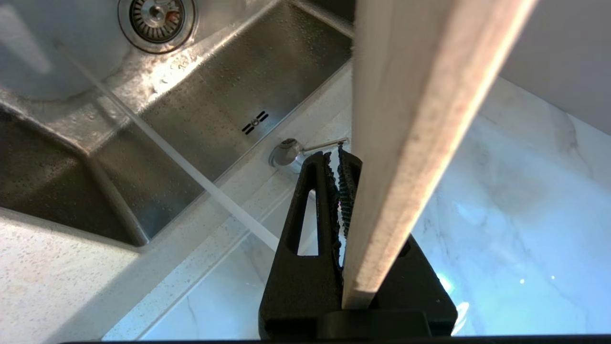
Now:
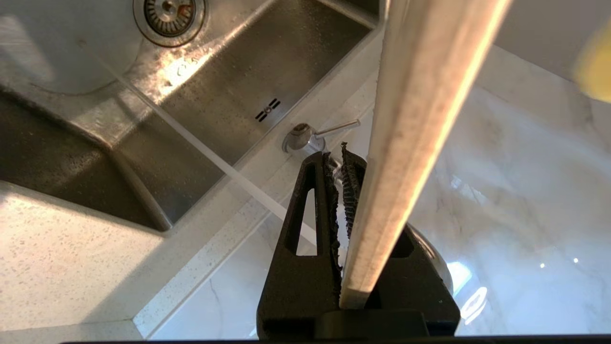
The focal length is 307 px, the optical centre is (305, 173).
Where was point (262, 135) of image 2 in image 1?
[248, 149]
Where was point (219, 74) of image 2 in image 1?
[207, 83]
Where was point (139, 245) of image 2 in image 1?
[111, 261]
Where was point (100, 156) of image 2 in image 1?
[75, 164]
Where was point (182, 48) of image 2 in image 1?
[169, 55]
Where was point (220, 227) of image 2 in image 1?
[200, 242]
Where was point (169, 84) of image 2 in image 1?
[153, 91]
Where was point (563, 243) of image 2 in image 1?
[547, 268]
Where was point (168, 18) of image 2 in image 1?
[155, 24]
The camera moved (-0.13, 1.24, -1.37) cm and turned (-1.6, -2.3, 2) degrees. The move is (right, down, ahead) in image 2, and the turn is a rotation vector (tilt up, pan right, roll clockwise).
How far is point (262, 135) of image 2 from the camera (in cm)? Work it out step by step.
Match in image 1: (248, 149)
Lens distortion: small
With the camera's turn undone = (248, 149) rotated by (1.6, 2.3, -2) degrees = (260, 142)
Parallax in y = 142 - 135 = 7 px, too small to triangulate
Depth by eye ≈ 50.9 cm
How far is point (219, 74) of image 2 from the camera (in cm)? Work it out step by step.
Match in image 1: (207, 83)
Lens distortion: small
With the camera's turn undone = (207, 83) rotated by (1.6, 2.3, -2) degrees = (216, 78)
Parallax in y = 78 - 74 = 4 px, too small to triangulate
Depth by eye ≈ 55.4 cm
